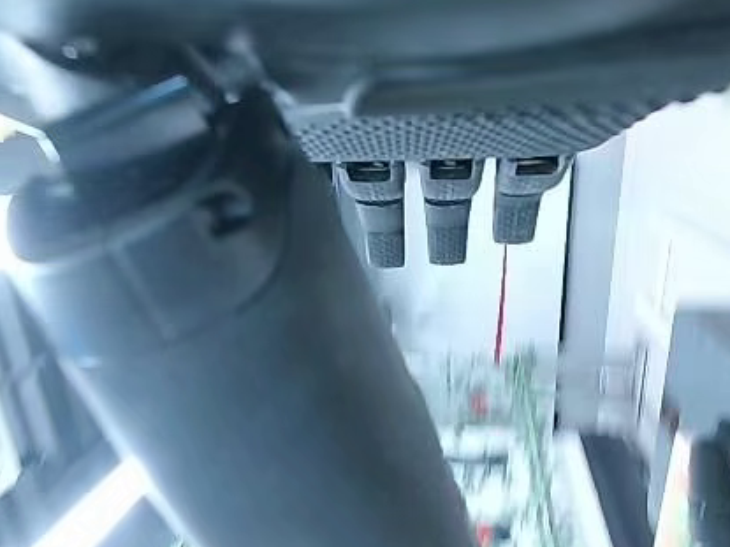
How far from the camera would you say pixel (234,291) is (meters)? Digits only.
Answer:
0.06
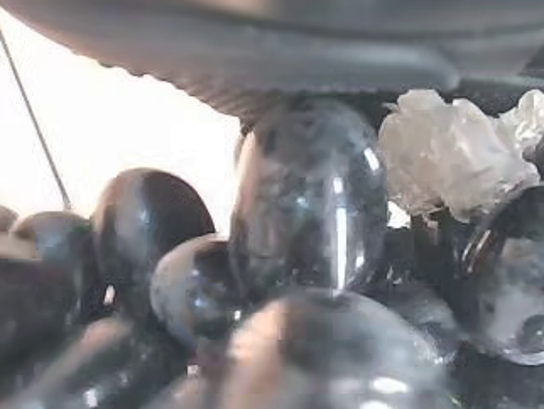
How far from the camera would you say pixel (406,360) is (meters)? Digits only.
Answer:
0.05
